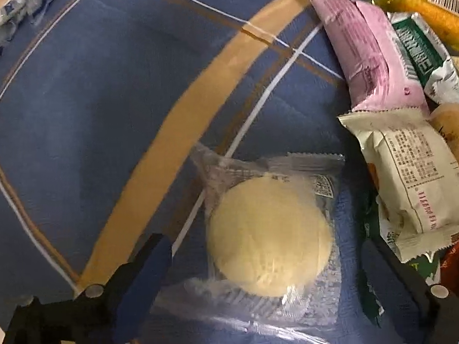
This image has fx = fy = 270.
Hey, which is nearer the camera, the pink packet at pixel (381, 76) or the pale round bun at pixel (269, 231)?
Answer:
the pale round bun
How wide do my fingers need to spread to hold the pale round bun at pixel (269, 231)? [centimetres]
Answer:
5 cm
